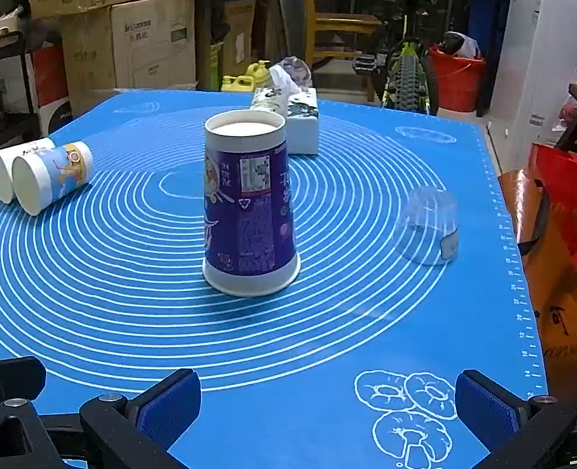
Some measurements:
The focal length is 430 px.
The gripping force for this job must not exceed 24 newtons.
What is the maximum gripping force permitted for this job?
The maximum permitted gripping force is 24 newtons.

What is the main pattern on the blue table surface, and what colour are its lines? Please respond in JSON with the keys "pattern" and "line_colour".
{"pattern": "concentric rings", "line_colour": "white"}

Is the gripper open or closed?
The gripper is open.

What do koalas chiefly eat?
Eucalyptus leaves

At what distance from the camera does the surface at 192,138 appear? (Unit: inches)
About 23.1 inches from the camera.

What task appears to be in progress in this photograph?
Handling containers on a table

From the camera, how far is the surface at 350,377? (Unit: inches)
Roughly 10.4 inches from the viewpoint.

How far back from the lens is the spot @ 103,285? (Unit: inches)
The spot @ 103,285 sits about 13.2 inches away.

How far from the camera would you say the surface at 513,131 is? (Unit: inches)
It's roughly 56.2 inches from the lens.

